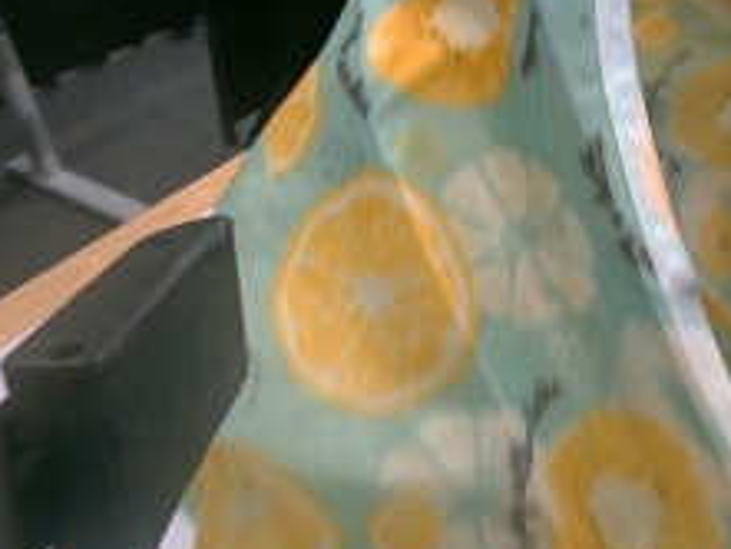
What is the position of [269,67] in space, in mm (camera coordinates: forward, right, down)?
(1547, -194, -433)

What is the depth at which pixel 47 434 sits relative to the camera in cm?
7.6

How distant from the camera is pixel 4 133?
6.891 feet

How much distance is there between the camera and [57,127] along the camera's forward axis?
2.095 meters

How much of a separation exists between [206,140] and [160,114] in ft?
0.774

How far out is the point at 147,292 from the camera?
3.38 inches

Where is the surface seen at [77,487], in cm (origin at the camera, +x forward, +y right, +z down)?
(7.8, -2.9, 2.2)

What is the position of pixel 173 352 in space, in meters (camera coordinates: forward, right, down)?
(0.089, -0.022, 0.009)

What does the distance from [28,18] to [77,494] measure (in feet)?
7.926

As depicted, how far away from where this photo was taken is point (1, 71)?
164.9 cm

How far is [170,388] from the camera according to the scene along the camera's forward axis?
8.7 centimetres

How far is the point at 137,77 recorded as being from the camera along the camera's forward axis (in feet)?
7.665

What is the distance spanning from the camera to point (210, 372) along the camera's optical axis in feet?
0.322

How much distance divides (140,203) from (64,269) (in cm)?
125.5

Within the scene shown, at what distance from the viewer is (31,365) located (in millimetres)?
73

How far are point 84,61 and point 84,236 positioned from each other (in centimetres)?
90.9

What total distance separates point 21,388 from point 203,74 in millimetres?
2382

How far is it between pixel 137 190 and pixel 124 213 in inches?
5.35
